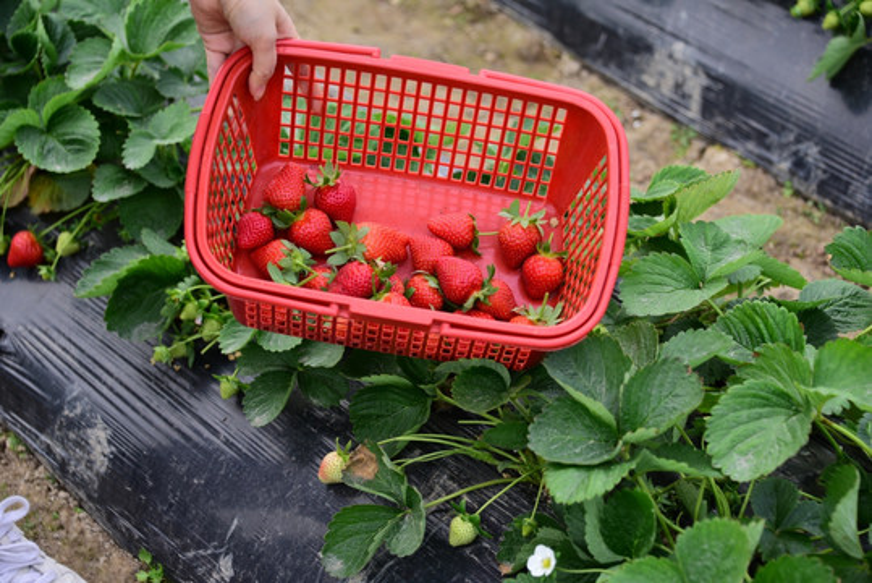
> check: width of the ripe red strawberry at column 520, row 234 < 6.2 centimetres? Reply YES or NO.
YES
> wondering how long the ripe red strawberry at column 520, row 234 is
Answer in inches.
around 1.9 inches
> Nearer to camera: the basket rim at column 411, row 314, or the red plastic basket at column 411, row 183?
the basket rim
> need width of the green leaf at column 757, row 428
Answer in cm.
around 6.7 centimetres
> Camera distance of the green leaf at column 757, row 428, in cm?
around 77.6 centimetres
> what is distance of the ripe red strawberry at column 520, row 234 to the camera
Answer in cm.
around 93.1 centimetres
